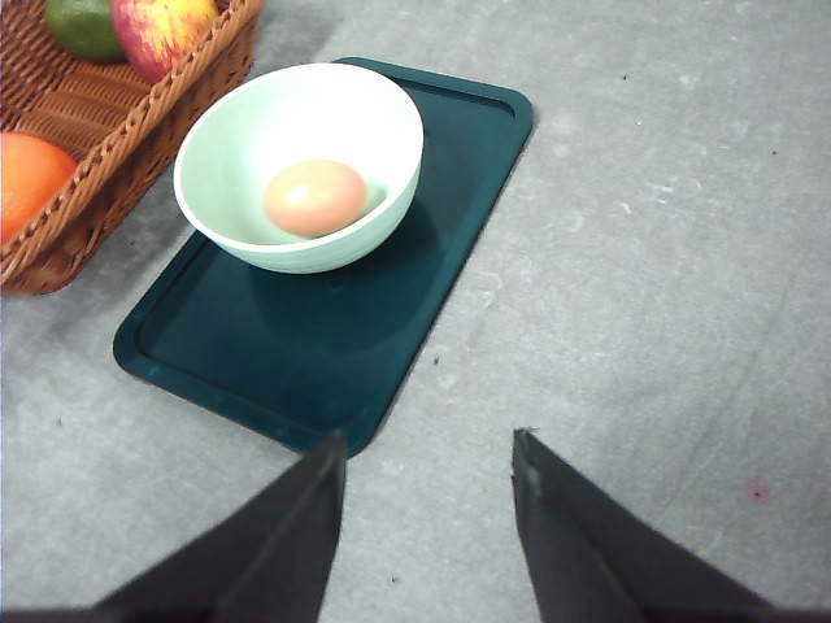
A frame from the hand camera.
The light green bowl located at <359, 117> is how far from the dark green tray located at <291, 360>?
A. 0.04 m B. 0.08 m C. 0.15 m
C. 0.15 m
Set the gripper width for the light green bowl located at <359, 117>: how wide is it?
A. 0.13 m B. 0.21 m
A. 0.13 m
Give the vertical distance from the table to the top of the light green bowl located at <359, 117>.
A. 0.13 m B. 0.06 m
B. 0.06 m
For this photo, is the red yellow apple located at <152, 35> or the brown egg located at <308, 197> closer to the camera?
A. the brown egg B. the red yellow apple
A. the brown egg
